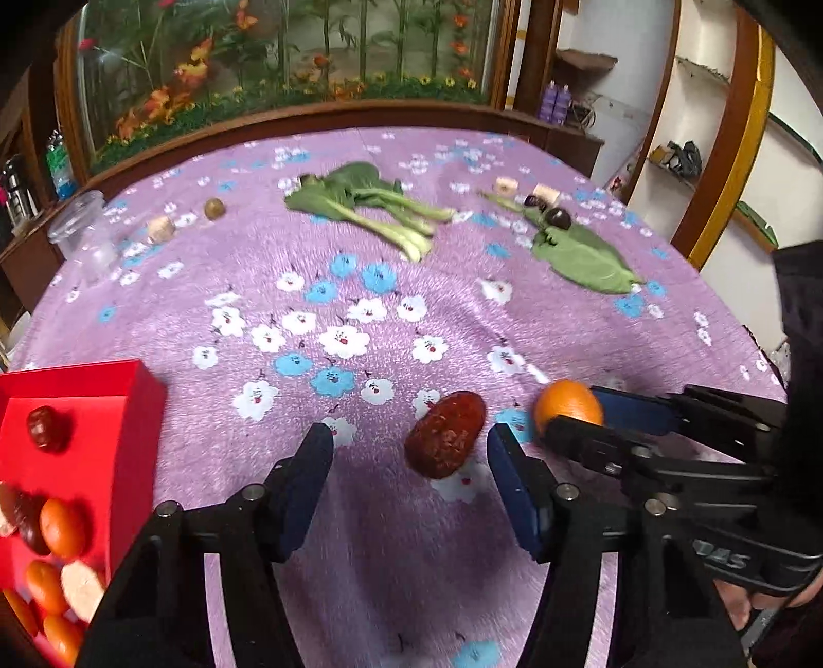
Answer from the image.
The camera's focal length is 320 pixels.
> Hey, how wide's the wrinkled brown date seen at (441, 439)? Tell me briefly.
I'd put it at 1.0 inches.
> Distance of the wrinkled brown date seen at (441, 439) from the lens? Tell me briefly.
Close to 4.8 inches.
